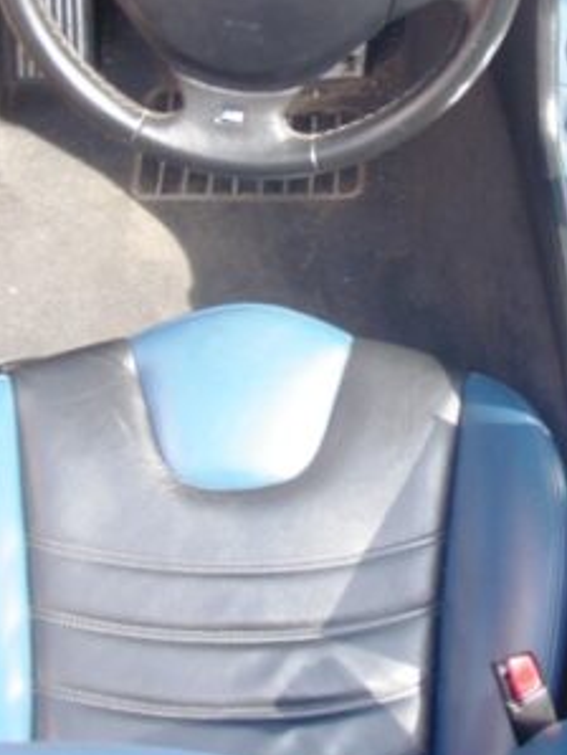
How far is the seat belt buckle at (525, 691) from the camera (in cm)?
118.5
